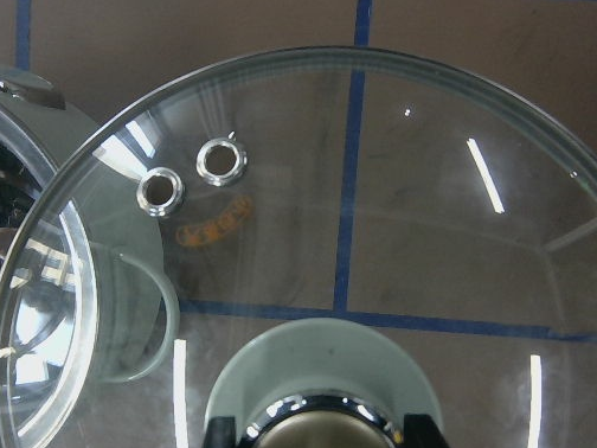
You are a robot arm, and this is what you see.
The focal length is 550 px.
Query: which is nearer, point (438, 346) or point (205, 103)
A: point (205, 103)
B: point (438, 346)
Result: A
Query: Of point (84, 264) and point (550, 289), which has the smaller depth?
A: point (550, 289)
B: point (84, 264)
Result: B
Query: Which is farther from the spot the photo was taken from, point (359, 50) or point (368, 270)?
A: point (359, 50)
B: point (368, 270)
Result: B
